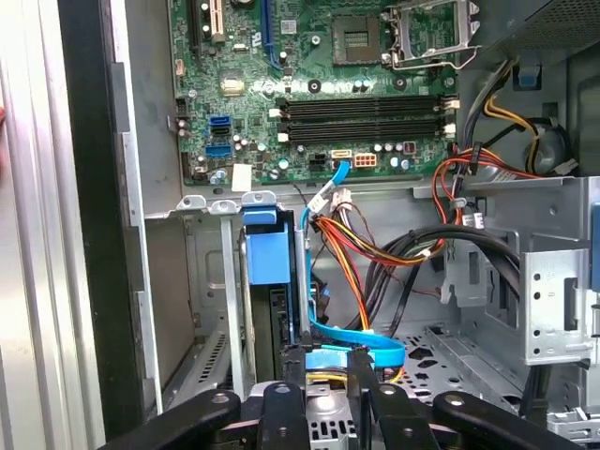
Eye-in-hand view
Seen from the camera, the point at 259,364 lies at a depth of 20.5 cm.
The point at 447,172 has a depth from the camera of 33.6 cm.
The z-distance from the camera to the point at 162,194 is 28.2 cm.
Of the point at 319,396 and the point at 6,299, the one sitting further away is the point at 6,299.
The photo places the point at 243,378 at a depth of 20.5 cm.
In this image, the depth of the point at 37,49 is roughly 33.4 cm.
